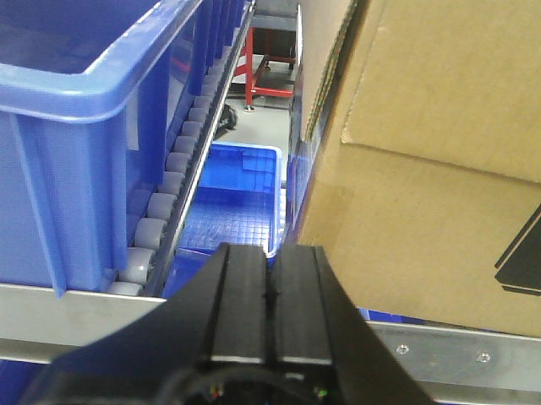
The range from the camera to the spot at pixel <503, 224> is 238 millimetres.
From where the picture was taken, the spot at pixel <468, 45> is about 176 millimetres away.
Of the spot at pixel <191, 49> and the spot at pixel <489, 348>, the camera is farther from the spot at pixel <191, 49>.
The range from the camera to the spot at pixel <248, 311> is 84 millimetres.
The spot at pixel <191, 49> lies at a distance from the spot at pixel <468, 45> of about 377 millimetres.
The distance between the lens and the spot at pixel <501, 173> is 209 millimetres.
